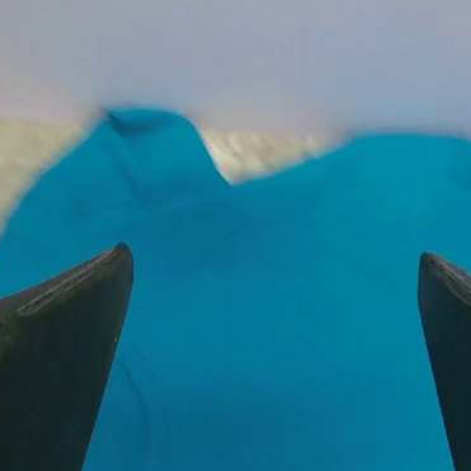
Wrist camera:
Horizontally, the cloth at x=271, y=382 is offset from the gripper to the left.
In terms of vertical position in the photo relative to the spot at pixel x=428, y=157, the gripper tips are further down.
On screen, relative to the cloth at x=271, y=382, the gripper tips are higher.
